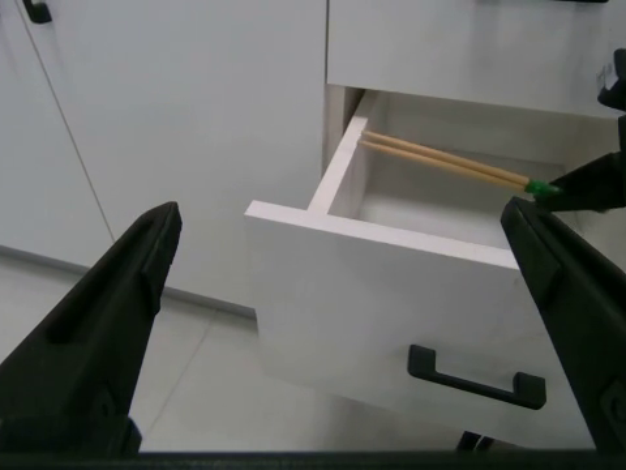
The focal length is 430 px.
Q: Which has the larger distance to the camera, the point at [591, 78] or the point at [11, 243]? Format: JSON
A: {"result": "point at [11, 243]"}
Q: Give me the range from the camera to the point at [487, 78]. Answer in cm. Format: JSON
A: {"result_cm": 42.6}
Q: Which object has the greater depth, the point at [402, 316] or the point at [44, 152]? Format: JSON
A: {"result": "point at [44, 152]"}
Q: How far is the point at [390, 247] from me, looking through this camera? Answer in cm. Format: JSON
A: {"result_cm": 29.0}
Q: What's the camera's distance to the point at [517, 423]? Answer in cm. Format: JSON
A: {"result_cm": 37.3}
Q: Length of the straight line joining the point at [591, 78] and the point at [517, 423]? Answer in cm. Format: JSON
A: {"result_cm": 32.3}
